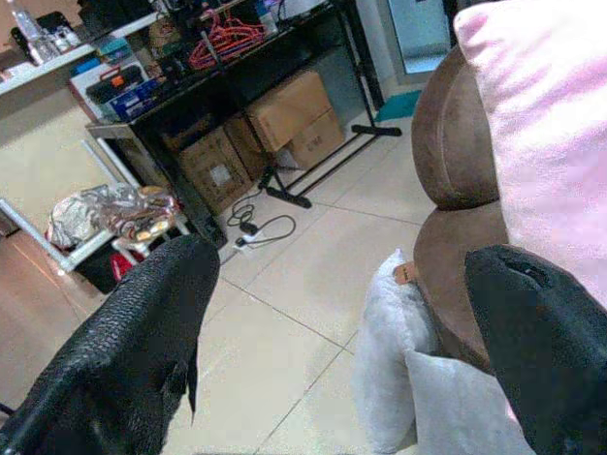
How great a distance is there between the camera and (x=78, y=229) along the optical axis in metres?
1.96

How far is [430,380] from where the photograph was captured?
0.62 meters

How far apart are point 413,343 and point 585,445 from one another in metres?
0.66

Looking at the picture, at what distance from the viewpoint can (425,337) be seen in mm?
707

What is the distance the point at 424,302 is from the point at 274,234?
115.2 centimetres

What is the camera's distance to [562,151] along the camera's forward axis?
272 mm

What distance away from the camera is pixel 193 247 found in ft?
0.29

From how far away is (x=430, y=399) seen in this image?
0.61 metres

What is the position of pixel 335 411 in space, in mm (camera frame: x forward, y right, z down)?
(1047, 87, 492)

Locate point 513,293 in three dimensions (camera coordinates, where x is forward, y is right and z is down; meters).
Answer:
(0.080, 0.043, 0.014)

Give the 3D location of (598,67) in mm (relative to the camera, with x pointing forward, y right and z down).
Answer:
(240, 181, -99)

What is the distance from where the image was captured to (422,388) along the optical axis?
2.071 feet

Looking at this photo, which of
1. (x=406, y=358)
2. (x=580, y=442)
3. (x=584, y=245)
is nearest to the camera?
(x=580, y=442)

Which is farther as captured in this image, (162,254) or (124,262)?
(124,262)

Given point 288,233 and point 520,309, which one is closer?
point 520,309

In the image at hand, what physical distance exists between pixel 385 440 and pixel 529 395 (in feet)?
3.03

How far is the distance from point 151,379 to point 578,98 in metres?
0.30

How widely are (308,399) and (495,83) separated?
3.349ft

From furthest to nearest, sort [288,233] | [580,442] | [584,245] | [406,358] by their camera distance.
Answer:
[288,233] > [406,358] > [584,245] > [580,442]

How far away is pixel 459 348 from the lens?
678mm

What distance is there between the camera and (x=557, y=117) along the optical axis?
266 millimetres

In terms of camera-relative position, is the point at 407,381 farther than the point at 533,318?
Yes

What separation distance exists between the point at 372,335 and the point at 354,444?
13.93 inches
